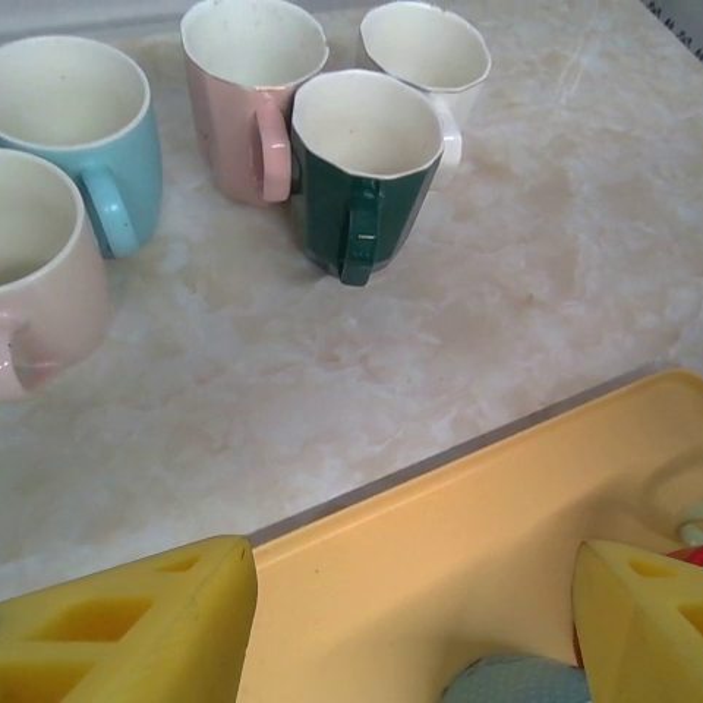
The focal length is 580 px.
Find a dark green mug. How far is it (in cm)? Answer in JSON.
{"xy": [366, 139], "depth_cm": 34.7}
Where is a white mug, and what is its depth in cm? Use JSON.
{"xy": [418, 43], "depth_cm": 38.2}
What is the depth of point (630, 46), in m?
0.614
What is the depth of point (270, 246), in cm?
39.5
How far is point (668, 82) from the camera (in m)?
0.597
